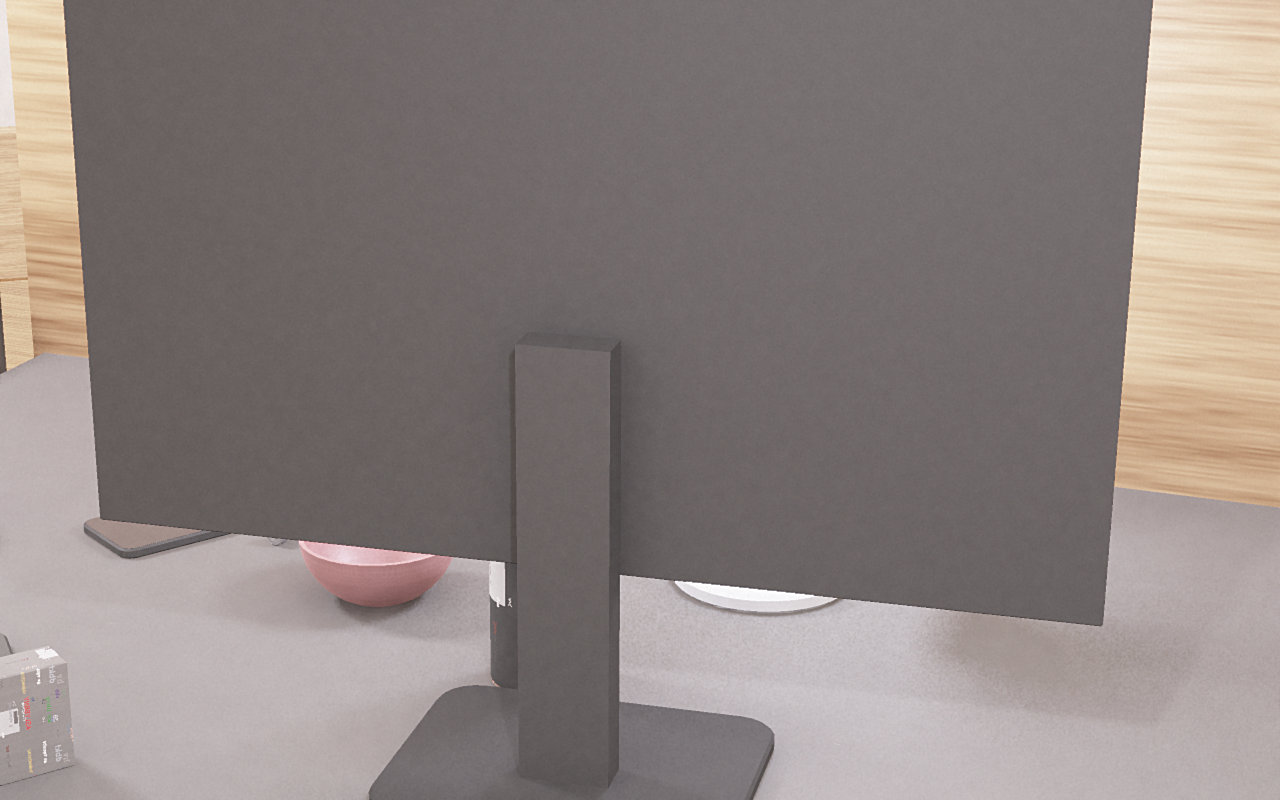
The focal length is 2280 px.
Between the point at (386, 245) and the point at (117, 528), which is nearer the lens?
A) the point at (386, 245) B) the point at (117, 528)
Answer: A
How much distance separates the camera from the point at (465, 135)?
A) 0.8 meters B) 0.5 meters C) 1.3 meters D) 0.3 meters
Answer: C
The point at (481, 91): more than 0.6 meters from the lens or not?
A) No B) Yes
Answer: B
